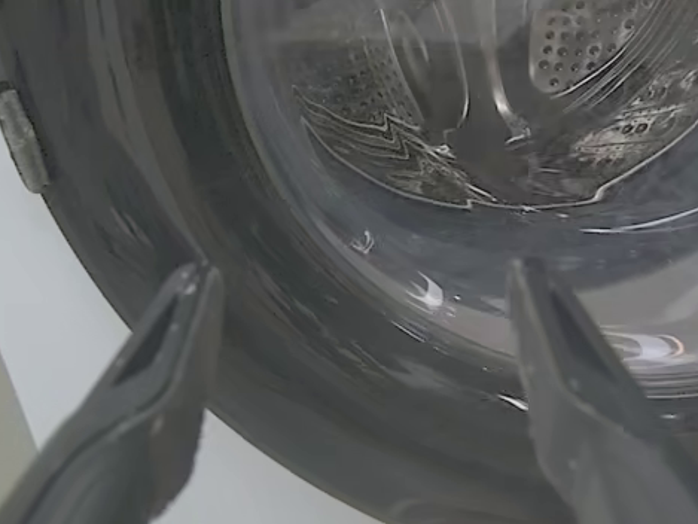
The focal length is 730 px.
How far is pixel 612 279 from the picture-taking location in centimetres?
40.9

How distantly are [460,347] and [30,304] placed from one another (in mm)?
229

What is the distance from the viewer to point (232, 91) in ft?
1.123

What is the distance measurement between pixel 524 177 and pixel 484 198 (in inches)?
1.02

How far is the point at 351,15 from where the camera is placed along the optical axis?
1.176 feet

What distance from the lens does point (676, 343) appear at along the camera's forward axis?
403 mm

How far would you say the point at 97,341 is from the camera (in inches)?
16.15

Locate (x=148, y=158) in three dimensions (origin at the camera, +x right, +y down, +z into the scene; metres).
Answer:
(-0.090, -0.046, 0.329)

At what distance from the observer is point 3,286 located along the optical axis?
0.391 meters

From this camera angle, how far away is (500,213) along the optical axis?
0.424 metres

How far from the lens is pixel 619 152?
0.408 meters

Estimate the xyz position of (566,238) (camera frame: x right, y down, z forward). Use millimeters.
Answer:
(125, -13, 419)

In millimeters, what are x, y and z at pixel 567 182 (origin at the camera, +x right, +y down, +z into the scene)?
(125, -46, 418)

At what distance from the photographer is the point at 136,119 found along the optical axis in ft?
1.051
